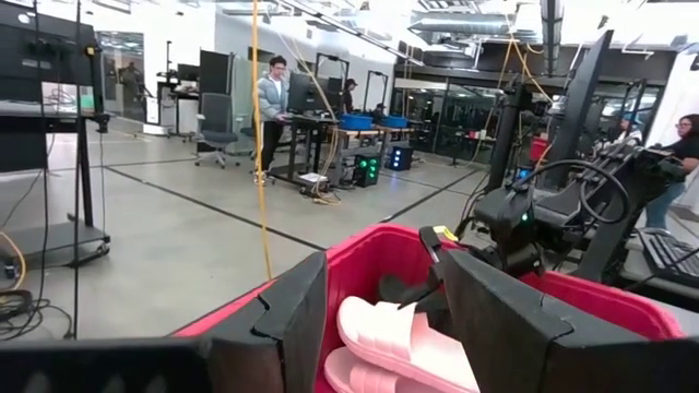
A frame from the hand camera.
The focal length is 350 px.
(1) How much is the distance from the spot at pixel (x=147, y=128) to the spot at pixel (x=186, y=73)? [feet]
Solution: 3.8 ft or so.
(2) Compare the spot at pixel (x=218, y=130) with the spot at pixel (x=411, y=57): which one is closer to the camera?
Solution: The spot at pixel (x=218, y=130), by the look of it.
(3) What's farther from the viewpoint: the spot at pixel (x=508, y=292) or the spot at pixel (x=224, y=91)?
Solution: the spot at pixel (x=224, y=91)
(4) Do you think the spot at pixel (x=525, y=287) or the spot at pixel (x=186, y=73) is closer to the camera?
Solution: The spot at pixel (x=525, y=287) sits closer.
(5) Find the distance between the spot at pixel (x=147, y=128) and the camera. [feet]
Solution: 19.4 ft from the camera.
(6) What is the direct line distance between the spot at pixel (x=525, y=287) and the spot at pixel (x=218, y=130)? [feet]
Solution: About 18.1 ft.
